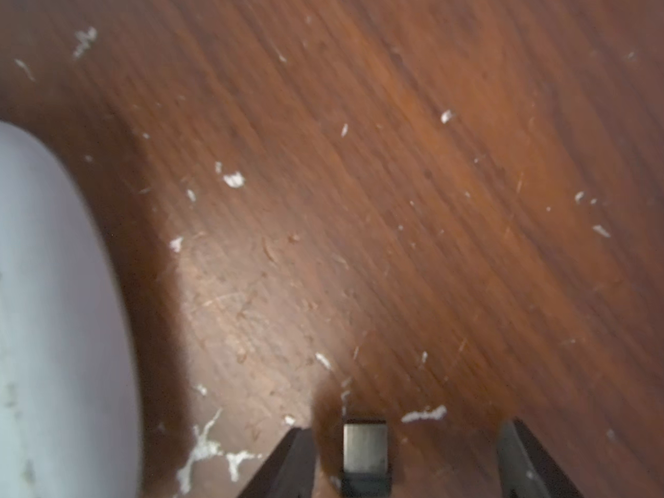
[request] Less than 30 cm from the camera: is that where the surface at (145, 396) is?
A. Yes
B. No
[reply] A
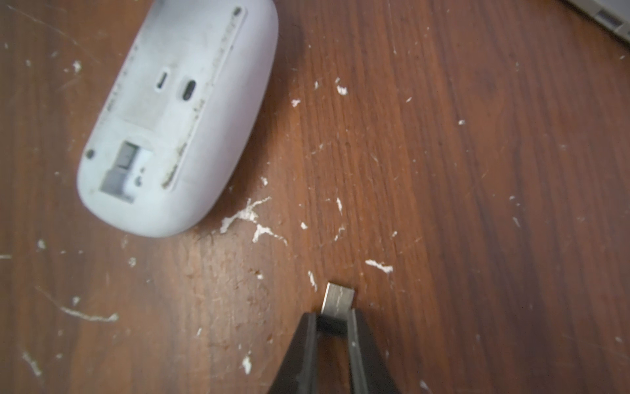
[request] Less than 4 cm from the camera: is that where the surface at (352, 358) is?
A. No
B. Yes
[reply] A
